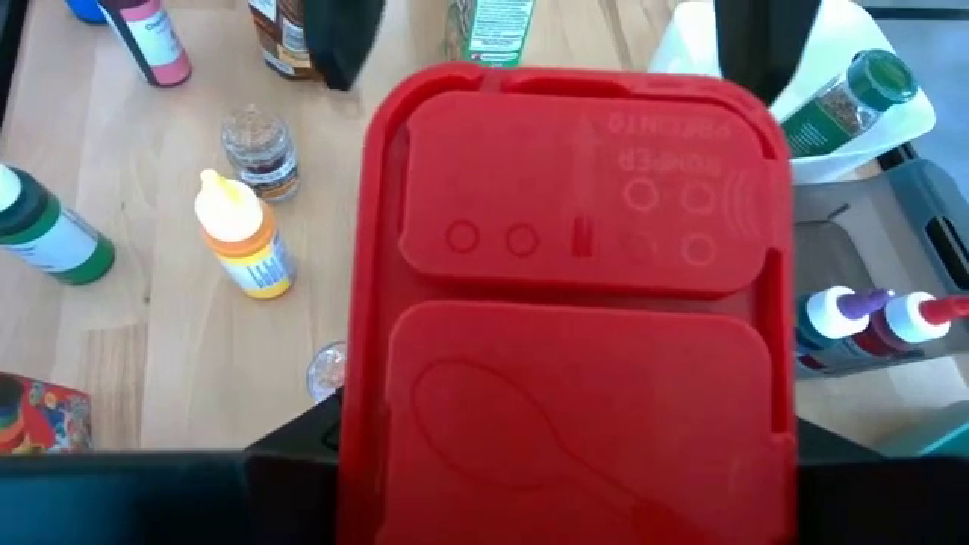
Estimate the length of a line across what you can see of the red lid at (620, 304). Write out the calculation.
Actual span ~ 4.6 cm
Endpoints: (353, 304), (791, 304)
Span in pixels = 791 - 353 = 438 px
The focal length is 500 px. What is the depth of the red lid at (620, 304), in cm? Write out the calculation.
Distance from the camera = focal length * actual span / span in pixels = 500 * 4.6 / 438 = 5.3 cm
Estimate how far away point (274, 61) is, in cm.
36.9
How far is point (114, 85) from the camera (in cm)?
35.1
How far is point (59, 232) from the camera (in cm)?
25.7
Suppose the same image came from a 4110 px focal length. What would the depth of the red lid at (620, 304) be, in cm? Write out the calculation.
Distance from the camera = focal length * actual span / span in pixels = 4110 * 4.6 / 438 = 43.2 cm
